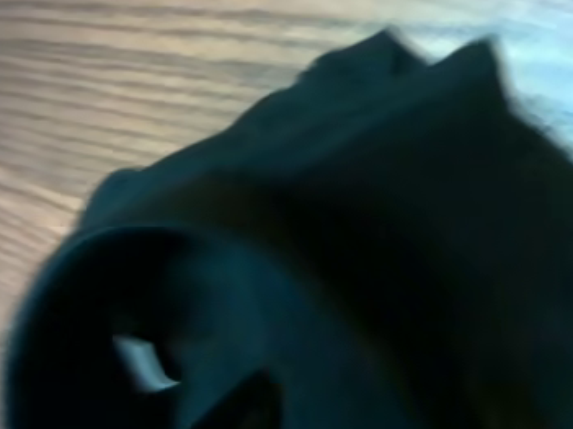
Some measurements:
Input: How far away does the dark cloth at x=423, y=240 sit from the point where this was shot? Use a full sentence.
Output: In this image, the depth of the dark cloth at x=423, y=240 is roughly 184 millimeters.
Input: So how far is the dark cloth at x=423, y=240 from the spot at x=33, y=258? Use a full sentence.
Output: Measured point to point, the dark cloth at x=423, y=240 and the spot at x=33, y=258 are 183 millimeters apart.
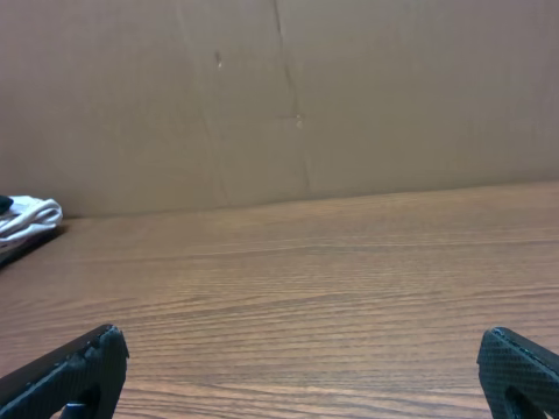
Input: How far away does the spot at x=416, y=373 sit from the point where this was shot? Use a full sentence.
Output: In this image, the depth of the spot at x=416, y=373 is roughly 298 millimeters.
Input: So how far is the spot at x=141, y=64 from the spot at x=444, y=276? Use a full sentence.
Output: Measured point to point, the spot at x=141, y=64 and the spot at x=444, y=276 are 537 millimeters apart.
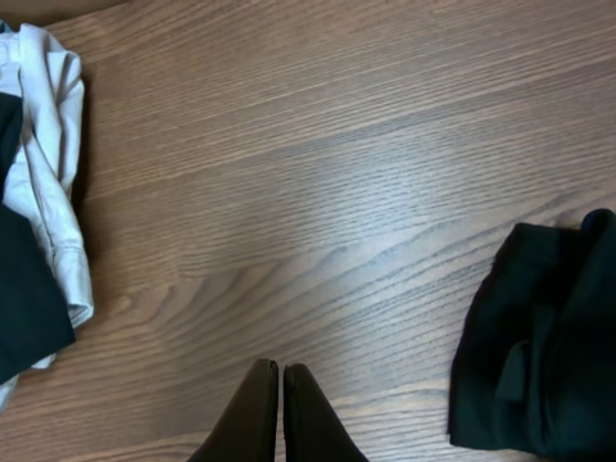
Input: How far away does the spot at x=146, y=199 sit from the point where this was shot? Use a full sentence.
Output: In this image, the depth of the spot at x=146, y=199 is roughly 350 millimeters.
Input: So how far is the spot at x=107, y=430 from the spot at x=146, y=199? Use a full sentence.
Output: Measured point to point, the spot at x=107, y=430 and the spot at x=146, y=199 are 198 millimeters apart.
